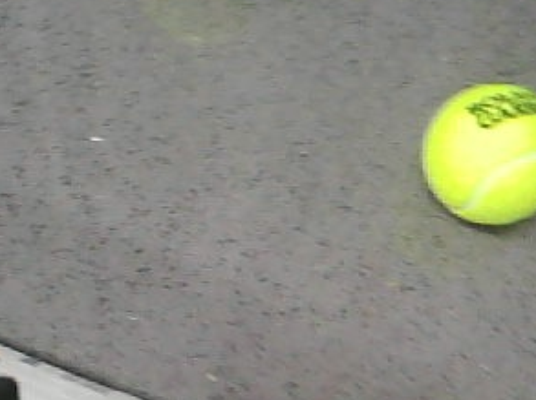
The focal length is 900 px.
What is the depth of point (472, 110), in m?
0.416
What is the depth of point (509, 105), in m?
0.414
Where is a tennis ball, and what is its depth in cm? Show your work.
Location: (494, 152)
Opposite edges: (494, 84), (494, 223)
Span in pixels = 223 − 84 = 139 px
Real span ≈ 6.5 cm
Depth = focal length × real span ÷ span in pixels = 900 × 6.5 ÷ 139 = 42.1 cm
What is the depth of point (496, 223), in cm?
43.4
